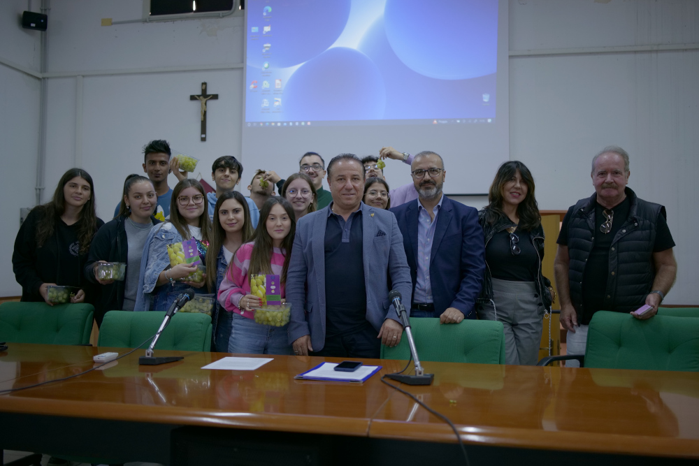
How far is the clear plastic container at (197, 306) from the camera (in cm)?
338.8
